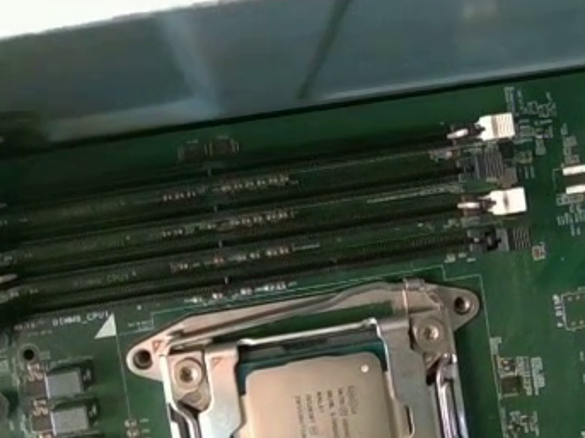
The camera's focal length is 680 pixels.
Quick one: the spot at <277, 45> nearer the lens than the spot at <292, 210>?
Yes.
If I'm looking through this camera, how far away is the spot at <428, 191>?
Roughly 7.7 inches.
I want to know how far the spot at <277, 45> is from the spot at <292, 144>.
Roughly 3.2 inches.
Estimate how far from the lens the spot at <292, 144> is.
Roughly 7.7 inches.
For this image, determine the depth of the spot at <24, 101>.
Roughly 6.0 inches.
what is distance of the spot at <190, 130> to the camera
Roughly 7.6 inches.
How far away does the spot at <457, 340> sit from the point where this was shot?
Roughly 7.9 inches.
